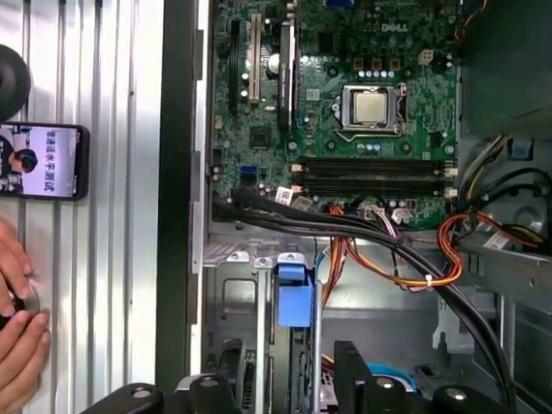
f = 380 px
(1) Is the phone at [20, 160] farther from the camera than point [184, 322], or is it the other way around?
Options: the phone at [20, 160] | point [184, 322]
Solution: the phone at [20, 160]
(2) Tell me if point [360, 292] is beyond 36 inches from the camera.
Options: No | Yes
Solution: No
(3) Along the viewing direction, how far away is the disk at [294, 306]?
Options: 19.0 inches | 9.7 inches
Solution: 9.7 inches
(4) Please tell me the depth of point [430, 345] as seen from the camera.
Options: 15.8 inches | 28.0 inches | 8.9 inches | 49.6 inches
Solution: 15.8 inches
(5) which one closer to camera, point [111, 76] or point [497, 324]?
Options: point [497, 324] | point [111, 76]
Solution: point [497, 324]
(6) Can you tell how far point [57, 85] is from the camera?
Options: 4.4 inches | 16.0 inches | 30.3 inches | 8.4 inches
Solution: 16.0 inches
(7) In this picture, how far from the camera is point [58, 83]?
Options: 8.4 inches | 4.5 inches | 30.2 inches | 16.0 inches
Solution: 16.0 inches
